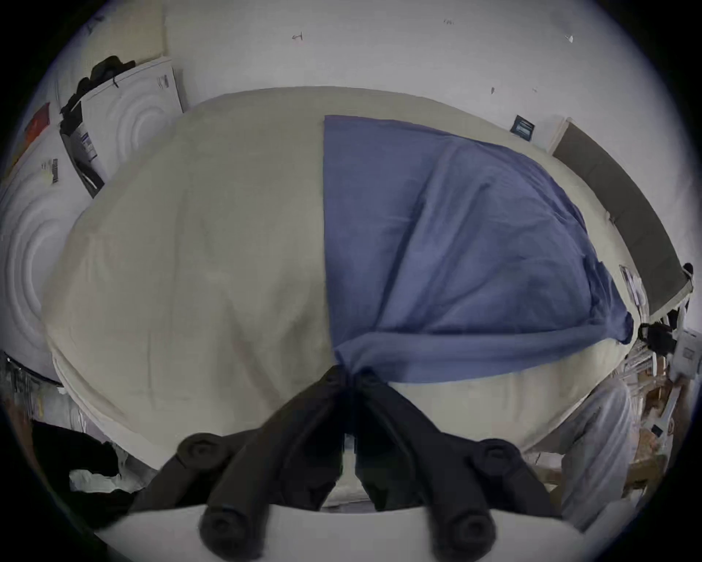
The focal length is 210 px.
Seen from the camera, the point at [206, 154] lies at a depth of 0.26 m.
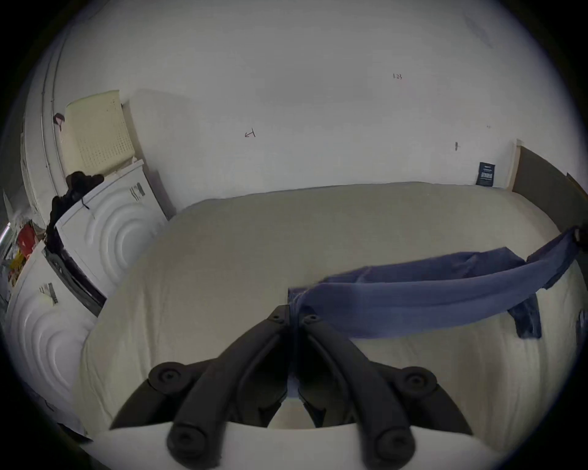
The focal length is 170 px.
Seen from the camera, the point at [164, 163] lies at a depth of 0.74 m.
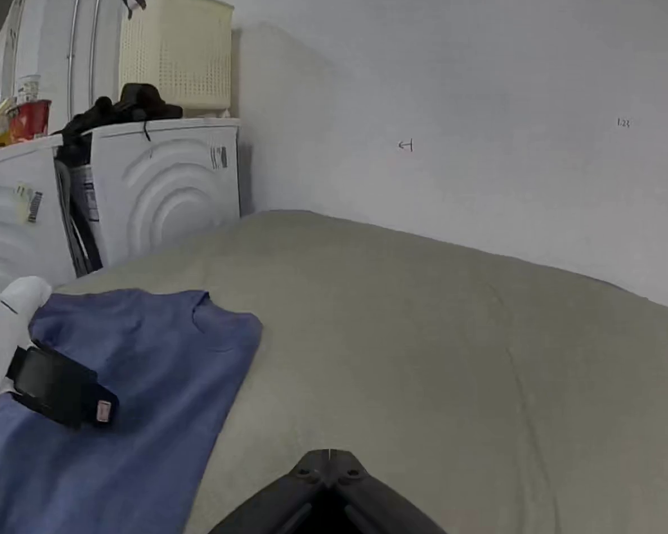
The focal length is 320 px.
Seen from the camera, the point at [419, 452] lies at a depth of 0.23 m.
